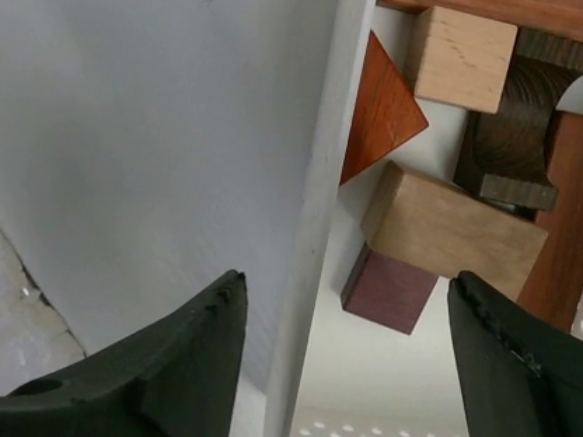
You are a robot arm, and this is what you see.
Q: If the gripper's fingertips can go 56 millimetres, is the pale tan cube at (460,58) close enough to reach in a straight line?
A: No
Q: is the robot's hand on the left or right of the pale tan bar in this shot?
A: Left
Q: Reply with right or left: which side of the wooden blocks is the purplish block at (390,282) on in the image?
A: Left
